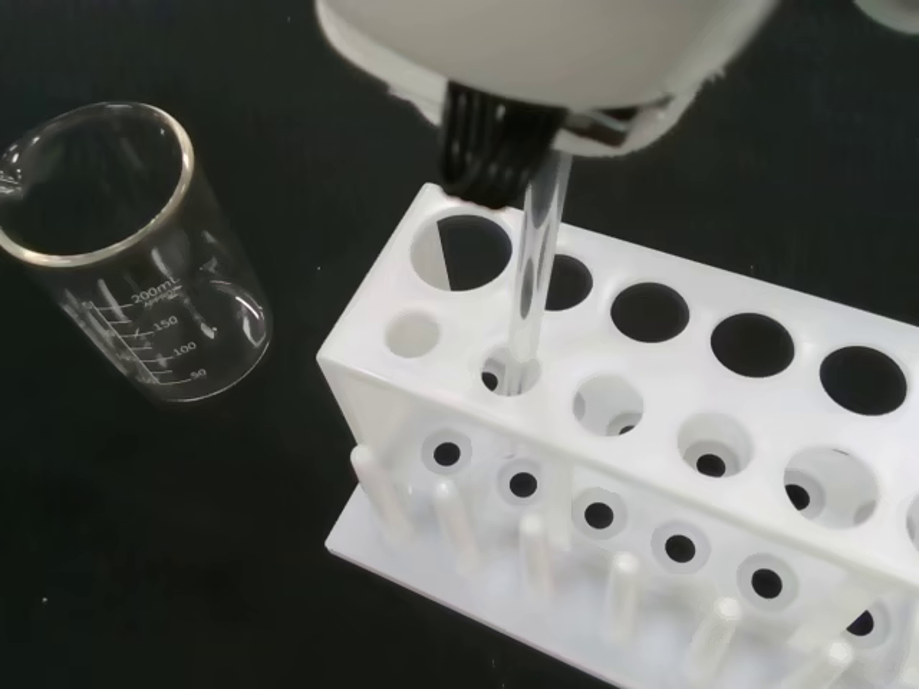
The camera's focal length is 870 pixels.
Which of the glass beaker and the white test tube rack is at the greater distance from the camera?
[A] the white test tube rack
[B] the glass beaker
[B] the glass beaker
